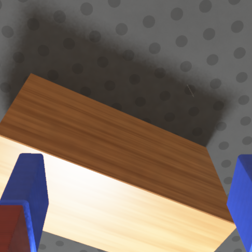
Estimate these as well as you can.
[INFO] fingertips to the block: 5 cm
